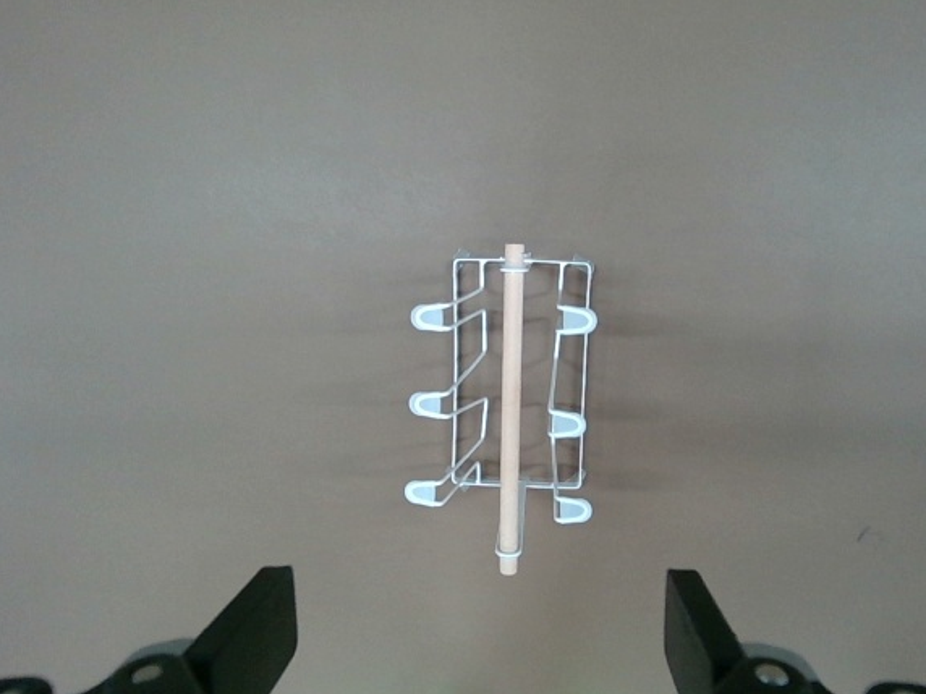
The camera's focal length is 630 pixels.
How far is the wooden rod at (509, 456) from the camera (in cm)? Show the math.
Real size ≈ 24.9 cm
Edges: (508, 575), (512, 245)
Size in pixels = √((512 - 508)² + (575 - 245)²) = 330 px
Distance = focal length × real size / size in pixels = 630 × 24.9 / 330 = 47.5 cm
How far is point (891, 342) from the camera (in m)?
0.611
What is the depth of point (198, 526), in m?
0.680
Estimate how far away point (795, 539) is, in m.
0.652
